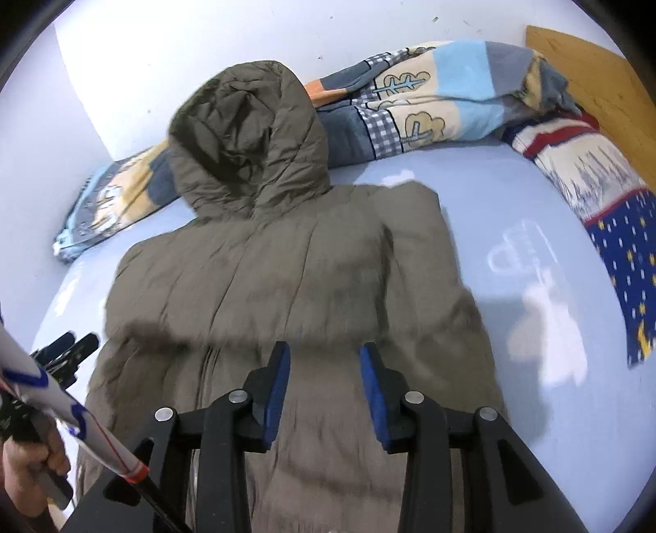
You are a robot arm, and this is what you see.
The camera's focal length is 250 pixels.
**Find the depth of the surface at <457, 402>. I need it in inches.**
6in

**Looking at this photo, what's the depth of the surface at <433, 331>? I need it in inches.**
7in

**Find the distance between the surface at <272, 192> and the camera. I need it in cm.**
35cm

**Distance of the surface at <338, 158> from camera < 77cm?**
Yes

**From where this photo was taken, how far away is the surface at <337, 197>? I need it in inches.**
14in

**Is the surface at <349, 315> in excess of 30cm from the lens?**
No

